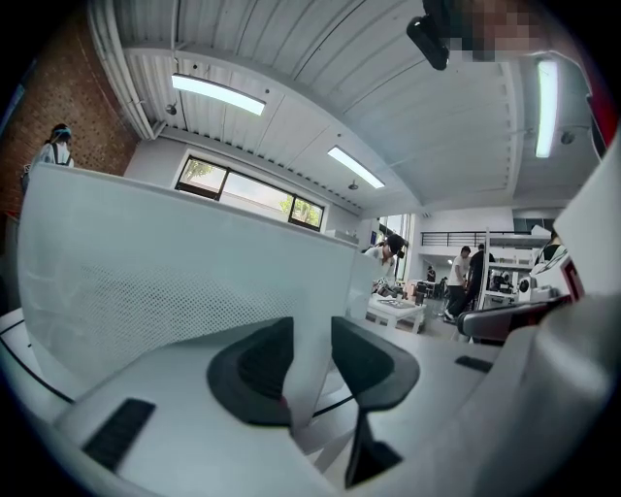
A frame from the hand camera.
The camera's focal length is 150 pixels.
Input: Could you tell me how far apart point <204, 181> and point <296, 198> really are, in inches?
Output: 80.5 in
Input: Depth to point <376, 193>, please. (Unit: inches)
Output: 126.0 in
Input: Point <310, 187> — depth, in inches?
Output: 127.6 in
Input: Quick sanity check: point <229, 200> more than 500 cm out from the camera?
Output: No
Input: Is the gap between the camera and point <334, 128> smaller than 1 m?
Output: No
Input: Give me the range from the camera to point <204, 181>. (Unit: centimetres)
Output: 235.5 cm
